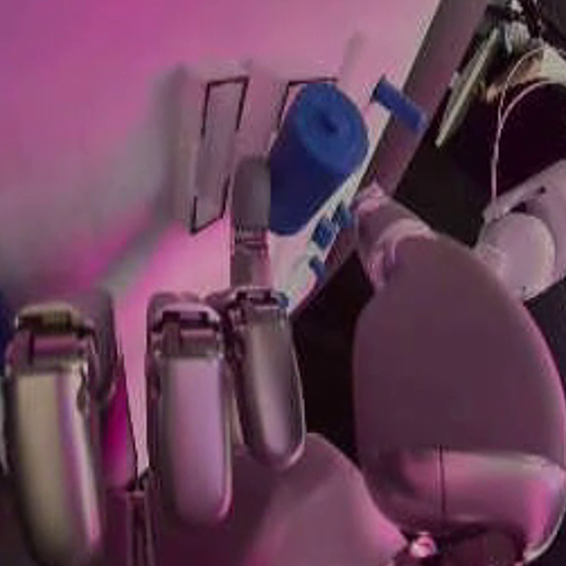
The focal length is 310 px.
Q1. At what distance from the camera does the surface at column 102, row 39 appear? Use cm. Round it.
A1. around 6 centimetres

Q2. I need to know: is the surface at column 517, row 215 over 50 centimetres from the camera? Yes or no?
A2. no

Q3. Are the camera and the surface at column 147, row 107 separated by more than 20 centimetres? Yes or no?
A3. no

